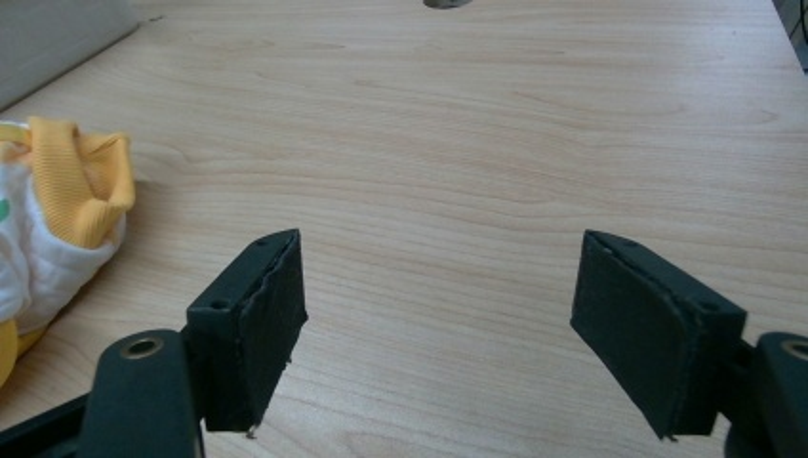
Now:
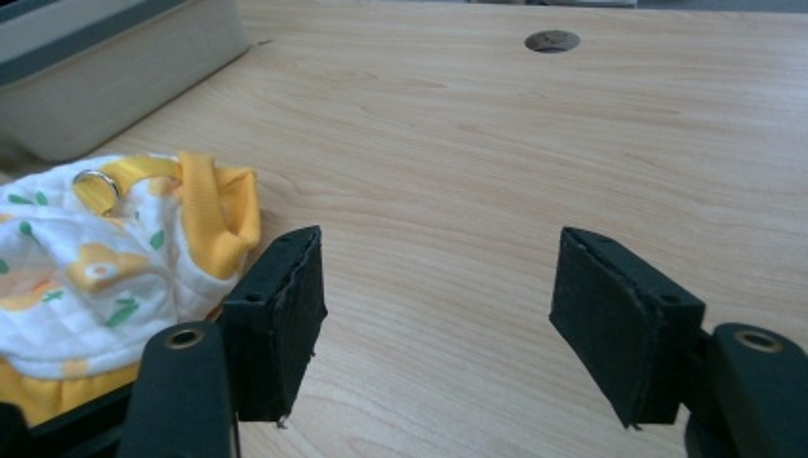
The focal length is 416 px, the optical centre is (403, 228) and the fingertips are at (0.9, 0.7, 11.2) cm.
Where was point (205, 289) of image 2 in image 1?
[67, 260]
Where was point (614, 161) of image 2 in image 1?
[504, 100]
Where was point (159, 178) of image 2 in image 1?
[1, 143]
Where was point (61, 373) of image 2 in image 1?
out of view
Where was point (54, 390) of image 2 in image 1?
out of view
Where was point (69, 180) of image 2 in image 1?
out of view
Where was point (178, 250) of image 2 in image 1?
[31, 222]
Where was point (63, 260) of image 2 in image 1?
out of view
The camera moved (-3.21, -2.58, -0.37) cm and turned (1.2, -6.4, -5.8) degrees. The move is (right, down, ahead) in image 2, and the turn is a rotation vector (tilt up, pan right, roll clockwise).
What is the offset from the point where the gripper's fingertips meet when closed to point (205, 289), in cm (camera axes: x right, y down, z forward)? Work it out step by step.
Match in image 1: (67, 260)
Lens distortion: small
Without the rotation = (67, 260) rotated by (-1.2, 6.4, 5.8) degrees = (136, 237)
Disparity in x = 136 - 205 = -69 px
Pixels from centre = 136 - 403 = -267 px
Depth = (focal length * move right - pixels from centre * move ahead) / disparity = (416 * (-3.21) - (-267) * (-0.37)) / (-69) = (-1335.36 - 98.79) / (-69) = -1434.15 / (-69) = 20.8 cm
Right of the camera = (x - centre x) * depth / focal length = (205 - 403) * 20.8 / 416 = -9.9 cm
Down from the camera = (y - centre y) * depth / focal length = (289 - 228) * 20.8 / 416 = 3.0 cm
From the fingertips = (right, down, depth) - fingertips = (-9.9, 3.0, 20.8) - (0.9, 0.7, 11.2) = (-10.8, 2.3, 9.6) cm
Between the fingers? no
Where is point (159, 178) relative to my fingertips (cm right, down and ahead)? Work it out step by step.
Match in image 1: (1, 143)
Lens distortion: small
Without the rotation = (1, 143) rotated by (-1.2, 6.4, 5.8) degrees = (93, 125)
Disparity in x = 93 - 159 = -66 px
Pixels from centre = 93 - 403 = -310 px
Depth = (focal length * move right - pixels from centre * move ahead) / disparity = (416 * (-3.21) - (-310) * (-0.37)) / (-66) = (-1335.36 - 114.7) / (-66) = -1450.06 / (-66) = 22.0 cm
Right of the camera = (x - centre x) * depth / focal length = (159 - 403) * 22.0 / 416 = -12.9 cm
Down from the camera = (y - centre y) * depth / focal length = (178 - 228) * 22.0 / 416 = -2.6 cm
From the fingertips = (right, down, depth) - fingertips = (-12.9, -2.6, 22.0) - (0.9, 0.7, 11.2) = (-13.8, -3.3, 10.8) cm
Between the fingers? no
